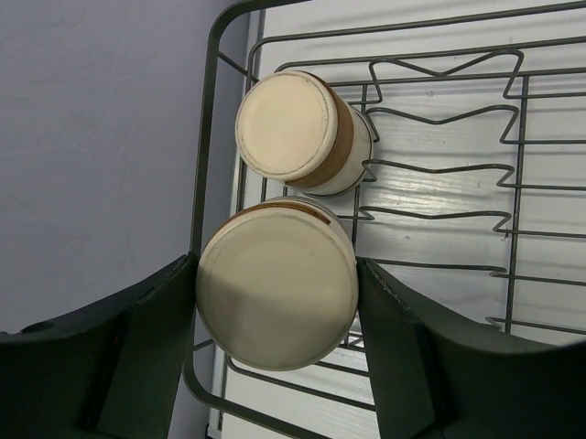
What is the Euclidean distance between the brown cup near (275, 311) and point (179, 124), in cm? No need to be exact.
23 centimetres.
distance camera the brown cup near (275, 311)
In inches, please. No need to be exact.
5 inches.
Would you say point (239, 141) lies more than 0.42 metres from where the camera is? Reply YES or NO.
NO.
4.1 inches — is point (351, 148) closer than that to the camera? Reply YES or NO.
NO.
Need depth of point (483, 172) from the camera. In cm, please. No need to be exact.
27 centimetres.
